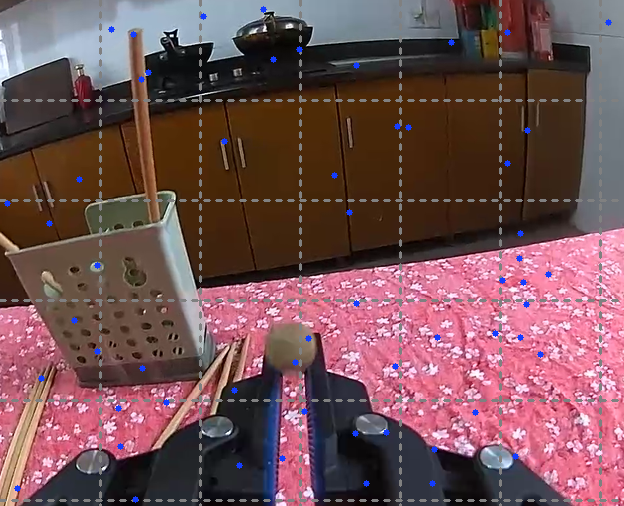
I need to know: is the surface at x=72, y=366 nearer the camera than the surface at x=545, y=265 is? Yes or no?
yes
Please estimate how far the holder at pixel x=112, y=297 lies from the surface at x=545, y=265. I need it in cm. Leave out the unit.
43.3
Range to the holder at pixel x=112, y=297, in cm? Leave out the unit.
26.6
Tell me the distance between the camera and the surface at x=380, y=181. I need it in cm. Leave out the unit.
147.2
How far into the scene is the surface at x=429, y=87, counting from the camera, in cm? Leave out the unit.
132.4
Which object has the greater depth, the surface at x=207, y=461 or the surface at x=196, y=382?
surface at x=196, y=382
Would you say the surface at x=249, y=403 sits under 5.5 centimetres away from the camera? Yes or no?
no
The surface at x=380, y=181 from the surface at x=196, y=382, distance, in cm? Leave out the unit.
126.9
